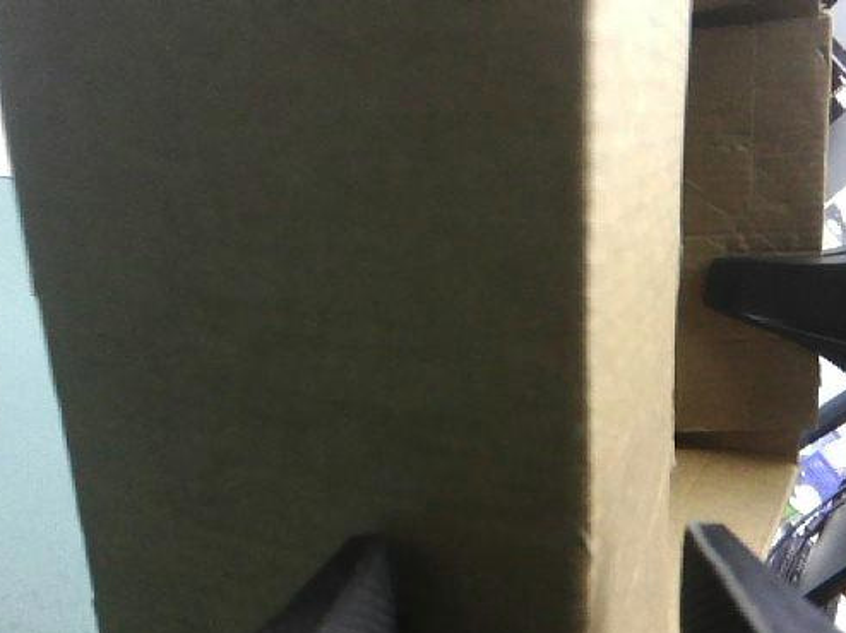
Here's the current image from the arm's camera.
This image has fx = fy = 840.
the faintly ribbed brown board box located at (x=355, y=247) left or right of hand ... left
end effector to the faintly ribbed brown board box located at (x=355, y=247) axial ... 6 mm
